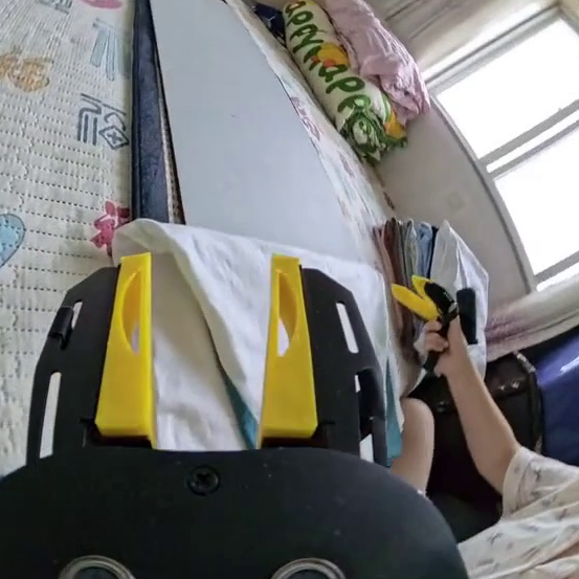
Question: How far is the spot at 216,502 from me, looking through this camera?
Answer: Looks like 4.7 centimetres.

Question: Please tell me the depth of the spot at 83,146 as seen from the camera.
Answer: 28.9 centimetres from the camera.

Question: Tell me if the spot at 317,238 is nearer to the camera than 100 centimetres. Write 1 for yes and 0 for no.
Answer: 1

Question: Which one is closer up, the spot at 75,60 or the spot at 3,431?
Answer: The closer one is the spot at 3,431.

